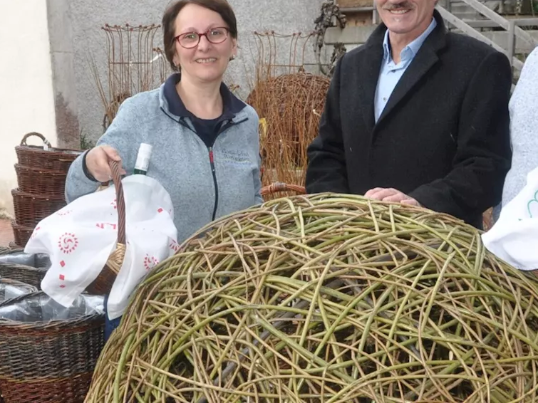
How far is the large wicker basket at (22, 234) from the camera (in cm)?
592.2
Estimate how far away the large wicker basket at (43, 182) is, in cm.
596.1
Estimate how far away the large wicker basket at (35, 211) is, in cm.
592.6
